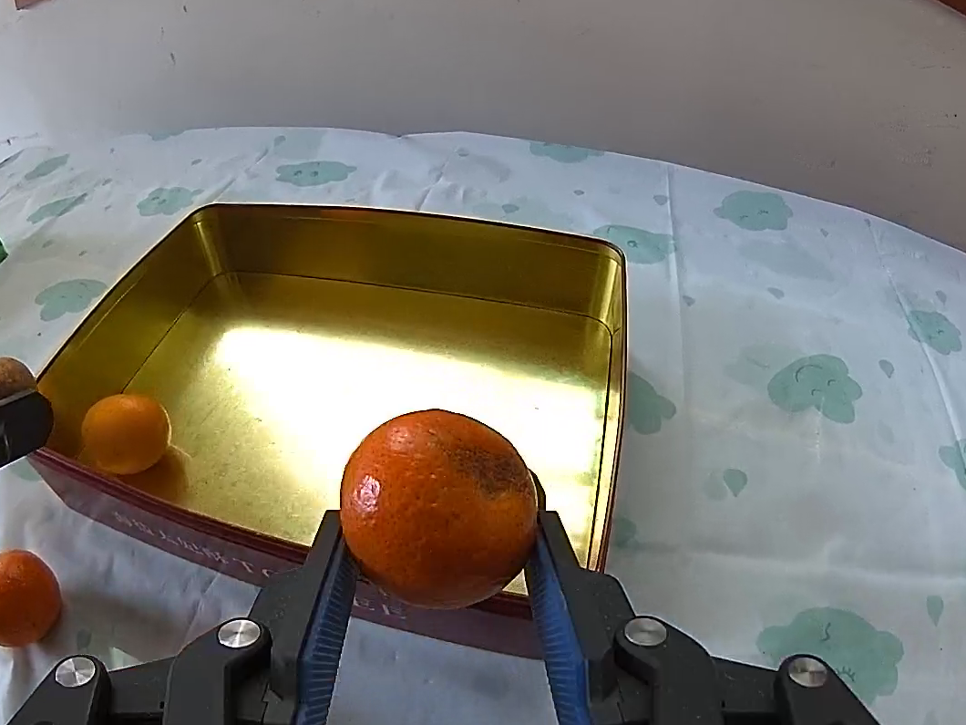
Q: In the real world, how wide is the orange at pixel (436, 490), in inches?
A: 1.5 inches
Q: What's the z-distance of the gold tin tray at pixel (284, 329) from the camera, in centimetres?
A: 28.8 centimetres
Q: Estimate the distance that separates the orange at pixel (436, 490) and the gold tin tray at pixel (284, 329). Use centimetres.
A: 21.2 centimetres
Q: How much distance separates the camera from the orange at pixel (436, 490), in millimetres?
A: 99 millimetres
